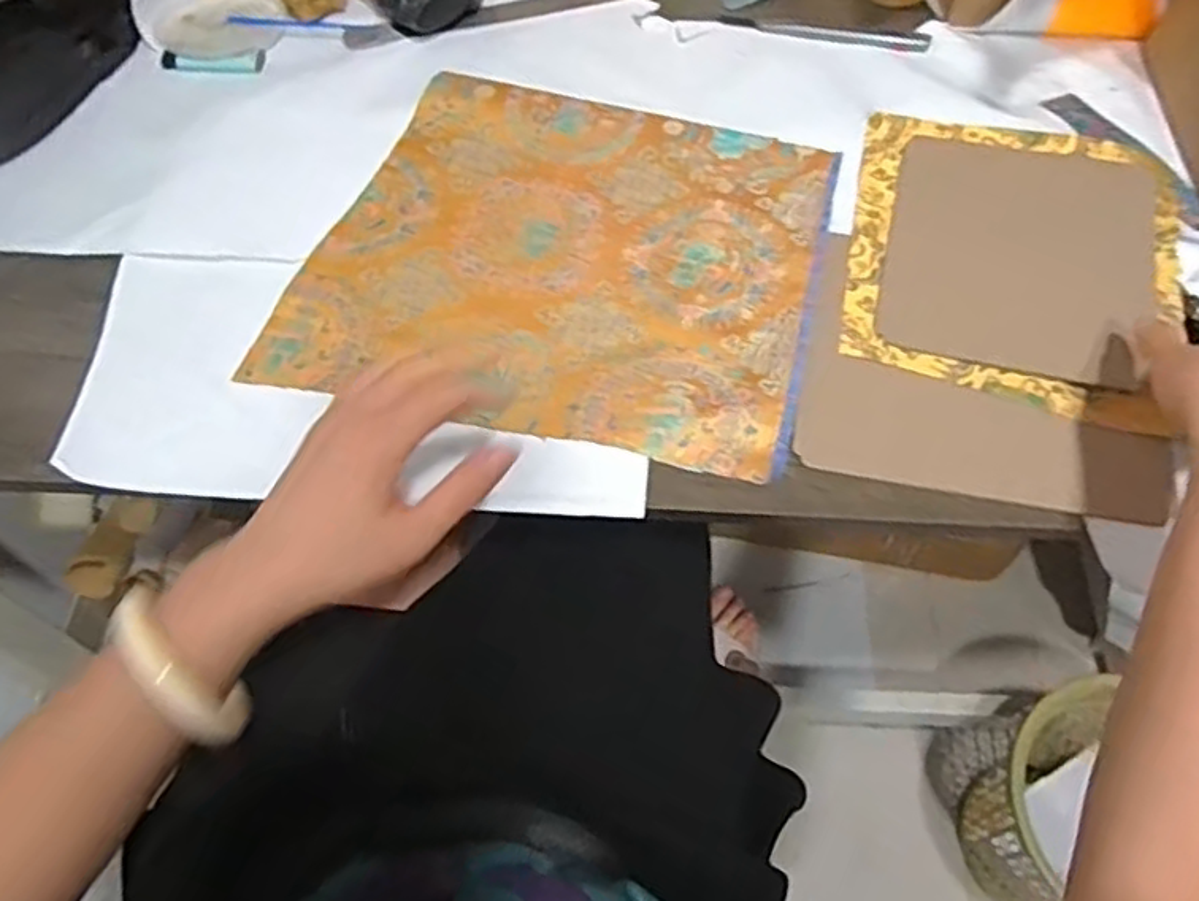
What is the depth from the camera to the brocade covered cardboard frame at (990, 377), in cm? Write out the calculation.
Edge pixels: (846, 261), (1181, 299)
True size across the view: about 22.9 cm
Apparent size = sqrt((1181 - 846)^2 + (299 - 261)^2) = 337 px
Focal length: about 880 px
Depth = focal length * true size / apparent size = 880 * 22.9 / 337 = 59.8 cm
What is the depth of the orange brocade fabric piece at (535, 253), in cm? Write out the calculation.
Edge pixels: (277, 300), (797, 401)
True size across the view: about 36.2 cm
Apparent size = sqrt((797 - 277)^2 + (401 - 300)^2) = 530 px
Depth = focal length * true size / apparent size = 880 * 36.2 / 530 = 60.1 cm
